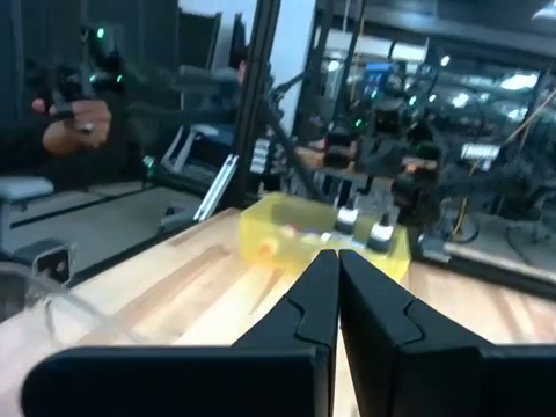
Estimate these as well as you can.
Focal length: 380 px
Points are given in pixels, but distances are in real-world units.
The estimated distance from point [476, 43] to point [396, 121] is 3.7 metres.
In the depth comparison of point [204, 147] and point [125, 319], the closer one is point [125, 319].
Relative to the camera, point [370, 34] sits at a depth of 3.7 metres.
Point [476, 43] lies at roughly 3.5 metres from the camera.
